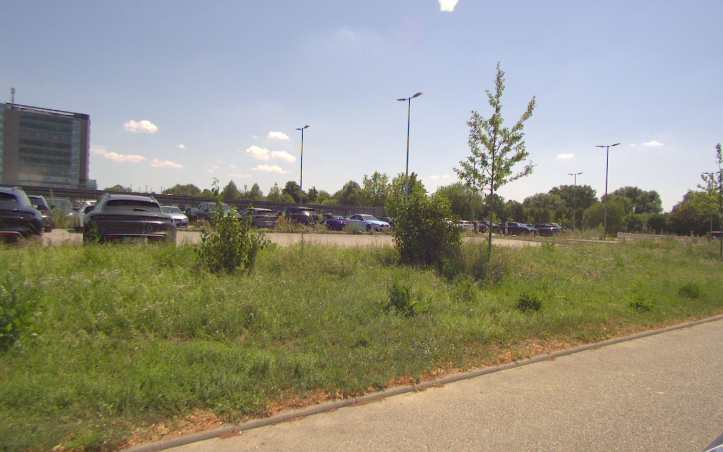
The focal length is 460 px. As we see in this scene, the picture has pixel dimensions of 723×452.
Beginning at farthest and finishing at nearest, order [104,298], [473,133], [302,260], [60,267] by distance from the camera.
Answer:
[473,133] > [302,260] > [60,267] > [104,298]

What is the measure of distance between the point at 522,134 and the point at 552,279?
345 cm

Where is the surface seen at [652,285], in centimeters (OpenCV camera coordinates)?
(661, 130, 1073)

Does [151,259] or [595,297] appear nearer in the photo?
[151,259]

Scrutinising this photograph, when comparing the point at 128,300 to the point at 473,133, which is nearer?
the point at 128,300

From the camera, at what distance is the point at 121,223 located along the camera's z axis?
9.64 metres

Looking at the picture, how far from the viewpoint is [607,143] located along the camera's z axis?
2044 inches

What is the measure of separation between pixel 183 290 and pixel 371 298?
8.81ft

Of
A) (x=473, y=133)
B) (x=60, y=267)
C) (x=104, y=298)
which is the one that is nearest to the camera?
(x=104, y=298)

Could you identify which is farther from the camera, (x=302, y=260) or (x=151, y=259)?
(x=302, y=260)

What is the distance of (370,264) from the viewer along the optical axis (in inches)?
387

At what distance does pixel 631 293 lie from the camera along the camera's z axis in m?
9.43

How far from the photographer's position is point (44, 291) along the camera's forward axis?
19.1ft

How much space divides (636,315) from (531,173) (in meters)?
4.13

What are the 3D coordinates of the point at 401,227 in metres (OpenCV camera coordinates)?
(0.93, 0.03, 10.87)

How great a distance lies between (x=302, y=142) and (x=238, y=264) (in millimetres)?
41810

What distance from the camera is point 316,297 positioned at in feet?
21.5

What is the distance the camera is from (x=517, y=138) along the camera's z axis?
10.5 metres

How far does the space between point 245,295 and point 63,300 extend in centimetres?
221

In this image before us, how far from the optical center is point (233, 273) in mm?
7687

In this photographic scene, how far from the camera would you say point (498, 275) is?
31.3ft

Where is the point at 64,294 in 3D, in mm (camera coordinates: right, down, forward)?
(-3616, 803, 5448)

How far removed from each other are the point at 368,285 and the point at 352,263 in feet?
5.12
